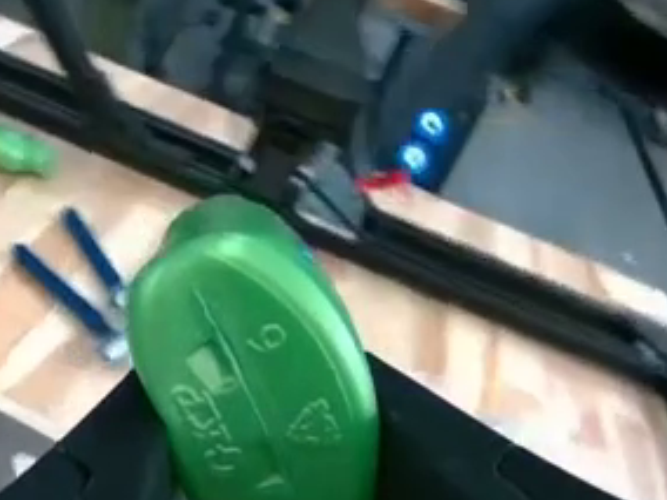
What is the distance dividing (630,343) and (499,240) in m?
0.148

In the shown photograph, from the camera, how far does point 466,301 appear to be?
25.87 inches

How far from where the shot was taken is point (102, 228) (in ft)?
1.821

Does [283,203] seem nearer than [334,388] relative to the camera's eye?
No

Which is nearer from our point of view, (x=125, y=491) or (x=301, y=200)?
(x=125, y=491)

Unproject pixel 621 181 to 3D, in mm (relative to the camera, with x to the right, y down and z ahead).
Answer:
(1279, -308, 3758)

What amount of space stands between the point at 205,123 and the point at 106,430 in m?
0.680

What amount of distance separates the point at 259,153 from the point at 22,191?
0.630ft

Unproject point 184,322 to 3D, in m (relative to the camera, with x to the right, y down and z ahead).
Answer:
(-0.017, 0.008, 0.083)

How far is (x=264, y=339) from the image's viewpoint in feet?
0.274

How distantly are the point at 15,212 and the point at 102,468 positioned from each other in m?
0.509

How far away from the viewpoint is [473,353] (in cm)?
61.2

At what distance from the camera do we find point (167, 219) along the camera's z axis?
0.597 metres

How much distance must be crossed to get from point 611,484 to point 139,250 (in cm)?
36.2

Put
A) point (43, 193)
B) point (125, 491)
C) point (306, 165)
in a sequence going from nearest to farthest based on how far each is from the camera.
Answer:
point (125, 491) < point (43, 193) < point (306, 165)

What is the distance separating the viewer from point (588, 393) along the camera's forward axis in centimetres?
62.8

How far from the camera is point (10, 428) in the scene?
294 millimetres

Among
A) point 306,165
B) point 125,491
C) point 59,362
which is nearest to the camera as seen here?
point 125,491

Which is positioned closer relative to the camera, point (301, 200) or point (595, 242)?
point (301, 200)

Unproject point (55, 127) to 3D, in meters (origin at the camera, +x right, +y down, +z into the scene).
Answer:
(-0.239, -0.105, 0.631)

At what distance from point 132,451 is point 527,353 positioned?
0.597 metres

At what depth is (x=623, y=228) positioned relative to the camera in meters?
3.333

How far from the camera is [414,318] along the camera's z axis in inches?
24.38
